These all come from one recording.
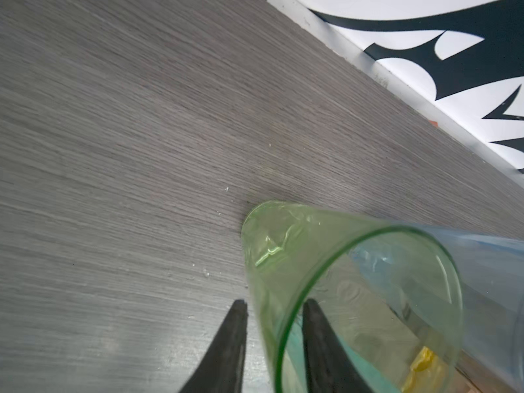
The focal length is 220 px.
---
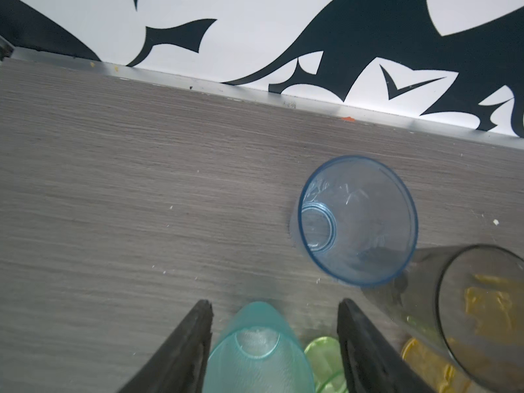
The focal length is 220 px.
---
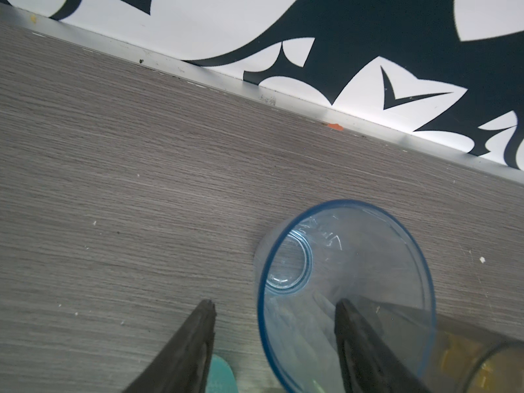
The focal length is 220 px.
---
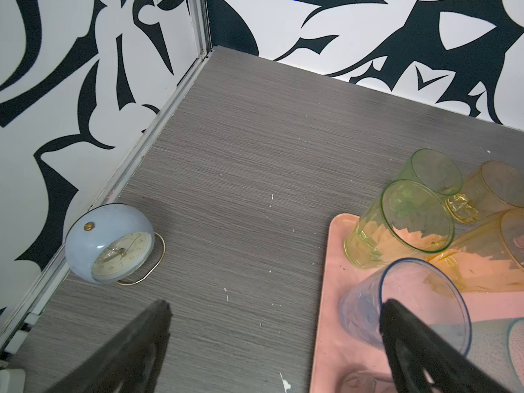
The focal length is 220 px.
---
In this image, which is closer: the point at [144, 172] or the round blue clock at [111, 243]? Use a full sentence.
Weighing the point at [144, 172] against the round blue clock at [111, 243] for camera distance, the nearer is the round blue clock at [111, 243].
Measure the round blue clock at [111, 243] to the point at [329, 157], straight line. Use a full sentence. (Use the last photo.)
The distance from the round blue clock at [111, 243] to the point at [329, 157] is 38.8 centimetres.
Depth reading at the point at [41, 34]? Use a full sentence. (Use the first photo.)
The z-distance from the camera to the point at [41, 34] is 15.5 centimetres.
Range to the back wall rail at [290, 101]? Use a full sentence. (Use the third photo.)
In camera coordinates, the back wall rail at [290, 101] has a depth of 27.8 centimetres.
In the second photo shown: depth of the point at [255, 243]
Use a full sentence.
The camera depth at the point at [255, 243] is 28.1 centimetres.
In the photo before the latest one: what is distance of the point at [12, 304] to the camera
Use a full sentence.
The distance between the lens and the point at [12, 304] is 19.7 centimetres.
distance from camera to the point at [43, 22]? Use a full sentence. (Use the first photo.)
The range from the camera to the point at [43, 22] is 15.4 centimetres.
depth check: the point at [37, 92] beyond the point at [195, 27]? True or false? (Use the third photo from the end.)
true
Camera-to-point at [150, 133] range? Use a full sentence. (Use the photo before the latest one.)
The camera depth at the point at [150, 133] is 23.4 centimetres.
